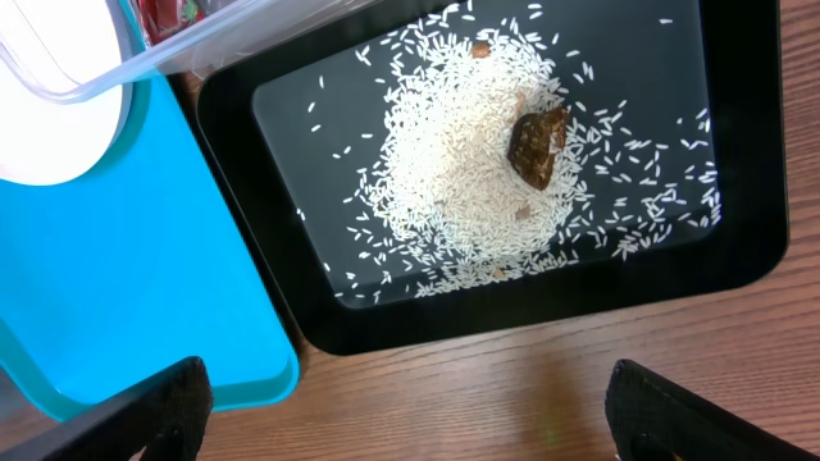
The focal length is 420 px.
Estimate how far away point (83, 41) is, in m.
0.249
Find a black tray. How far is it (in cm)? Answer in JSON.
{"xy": [719, 263], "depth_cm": 23.2}
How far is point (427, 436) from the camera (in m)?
0.342
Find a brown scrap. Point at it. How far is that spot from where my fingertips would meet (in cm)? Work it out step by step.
Where the fingertips would meet: at (405, 381), depth ~ 9.5 cm
Brown scrap: at (540, 129), depth ~ 21.4 cm
Forward = object depth - fingertip depth = 21.4 - 9.5 = 11.9 cm
Right of the fingertips ~ 6.9 cm
Down from the fingertips ~ -8.6 cm
Distance = sqrt(forward**2 + right**2 + down**2) = sqrt(11.9**2 + 6.9**2 + (-8.6)**2) = 16.2 cm
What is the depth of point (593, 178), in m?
0.238
